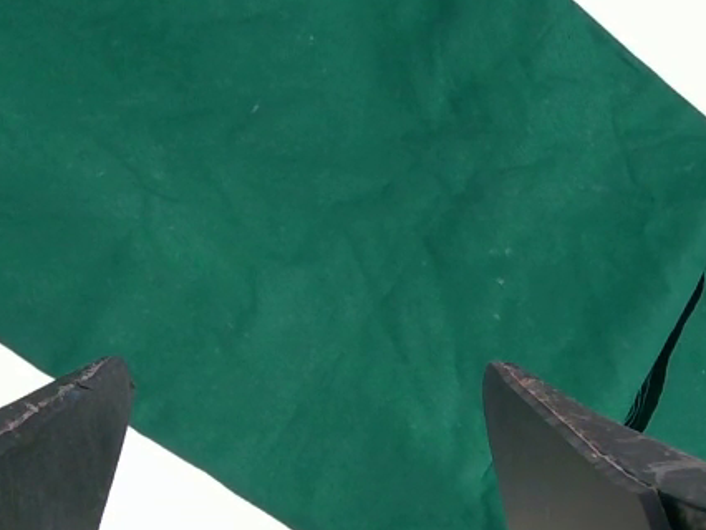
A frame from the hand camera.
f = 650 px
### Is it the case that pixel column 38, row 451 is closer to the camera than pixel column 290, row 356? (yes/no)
yes

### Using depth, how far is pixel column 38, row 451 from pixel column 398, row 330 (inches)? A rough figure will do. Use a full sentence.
In the real scene, pixel column 38, row 451 and pixel column 398, row 330 are separated by 9 inches, point to point.

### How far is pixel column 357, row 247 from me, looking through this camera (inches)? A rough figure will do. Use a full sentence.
Measured from the camera, pixel column 357, row 247 is 13 inches away.

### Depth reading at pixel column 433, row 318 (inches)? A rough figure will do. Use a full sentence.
In this image, the depth of pixel column 433, row 318 is roughly 13 inches.

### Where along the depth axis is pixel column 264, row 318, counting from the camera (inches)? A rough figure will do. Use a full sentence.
The z-distance from the camera to pixel column 264, row 318 is 12 inches.

